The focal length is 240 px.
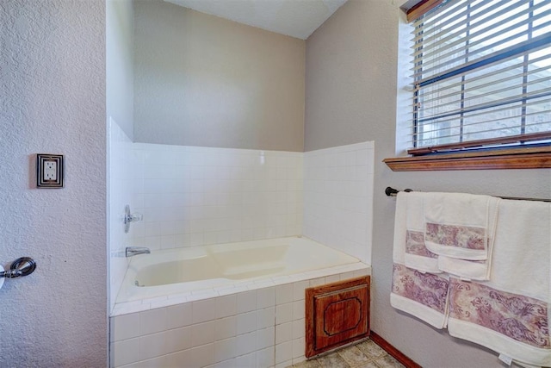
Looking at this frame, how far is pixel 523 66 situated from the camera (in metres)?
1.09

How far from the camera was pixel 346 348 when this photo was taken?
164cm

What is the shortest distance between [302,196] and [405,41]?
5.32ft

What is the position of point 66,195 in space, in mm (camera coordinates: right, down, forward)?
(-895, 48, 1022)

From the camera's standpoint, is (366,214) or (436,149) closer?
(436,149)

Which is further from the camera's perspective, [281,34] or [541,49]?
[281,34]

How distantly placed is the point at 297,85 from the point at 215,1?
105 centimetres

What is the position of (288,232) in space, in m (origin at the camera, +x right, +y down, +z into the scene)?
(0.14, 0.52, 2.59)

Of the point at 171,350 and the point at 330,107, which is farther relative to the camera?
the point at 330,107

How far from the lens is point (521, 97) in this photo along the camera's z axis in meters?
1.08

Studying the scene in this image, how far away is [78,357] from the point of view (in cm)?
105

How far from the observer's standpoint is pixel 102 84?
105cm

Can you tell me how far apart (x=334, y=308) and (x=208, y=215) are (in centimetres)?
132

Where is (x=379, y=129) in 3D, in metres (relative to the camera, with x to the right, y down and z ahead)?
(0.74, -0.39, 1.70)

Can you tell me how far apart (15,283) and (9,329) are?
0.19 meters

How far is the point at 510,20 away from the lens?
3.69 ft

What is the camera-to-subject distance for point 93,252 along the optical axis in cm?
106

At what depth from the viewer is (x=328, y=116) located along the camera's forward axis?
2.23 metres

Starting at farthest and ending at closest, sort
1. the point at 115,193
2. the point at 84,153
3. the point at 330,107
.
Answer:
the point at 330,107
the point at 115,193
the point at 84,153

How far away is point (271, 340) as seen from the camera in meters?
1.41

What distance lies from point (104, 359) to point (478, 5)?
254cm

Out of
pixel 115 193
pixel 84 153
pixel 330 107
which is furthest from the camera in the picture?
pixel 330 107

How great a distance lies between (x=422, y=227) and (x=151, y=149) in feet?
6.80
